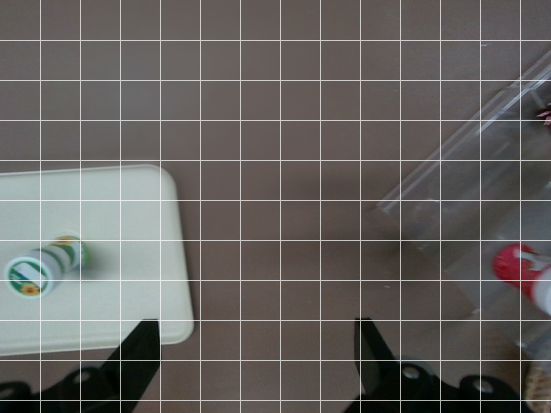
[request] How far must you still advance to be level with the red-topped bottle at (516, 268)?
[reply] 20.1 cm
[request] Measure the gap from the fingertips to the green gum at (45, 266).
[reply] 34.6 cm
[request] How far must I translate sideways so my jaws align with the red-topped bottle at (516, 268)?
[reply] 26.7 cm right
